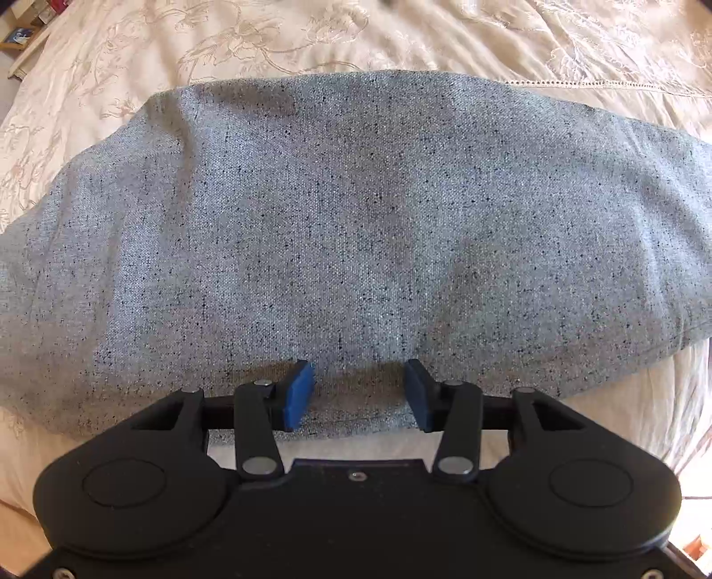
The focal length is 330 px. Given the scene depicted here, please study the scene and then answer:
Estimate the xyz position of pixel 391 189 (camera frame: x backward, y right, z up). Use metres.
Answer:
(-0.165, 0.011, 0.052)

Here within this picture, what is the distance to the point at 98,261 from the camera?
16.1cm

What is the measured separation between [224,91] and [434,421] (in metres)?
0.225

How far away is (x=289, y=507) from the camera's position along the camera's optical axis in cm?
4.9

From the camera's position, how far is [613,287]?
0.159 meters

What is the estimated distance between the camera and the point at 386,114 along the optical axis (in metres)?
0.172

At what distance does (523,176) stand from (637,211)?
97 mm

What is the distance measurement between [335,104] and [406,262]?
0.344 ft

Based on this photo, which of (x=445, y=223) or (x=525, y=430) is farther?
(x=445, y=223)

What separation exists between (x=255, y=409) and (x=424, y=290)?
99 mm

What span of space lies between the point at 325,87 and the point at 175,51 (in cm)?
19.6

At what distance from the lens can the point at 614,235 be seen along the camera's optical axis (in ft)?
0.538

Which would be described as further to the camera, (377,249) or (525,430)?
(377,249)

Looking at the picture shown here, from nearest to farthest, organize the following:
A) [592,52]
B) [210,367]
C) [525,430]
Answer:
[525,430] < [210,367] < [592,52]

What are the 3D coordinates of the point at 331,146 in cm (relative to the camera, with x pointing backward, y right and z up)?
(-17.1, -2.2, 8.0)

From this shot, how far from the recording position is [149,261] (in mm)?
161

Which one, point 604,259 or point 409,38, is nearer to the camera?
point 604,259

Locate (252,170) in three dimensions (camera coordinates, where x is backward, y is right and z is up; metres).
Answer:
(-0.170, -0.066, 0.068)

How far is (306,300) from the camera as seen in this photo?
0.515 feet

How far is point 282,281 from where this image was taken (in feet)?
0.520

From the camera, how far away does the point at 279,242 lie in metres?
0.162

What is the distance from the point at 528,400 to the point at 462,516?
49mm

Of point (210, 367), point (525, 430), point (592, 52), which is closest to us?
point (525, 430)
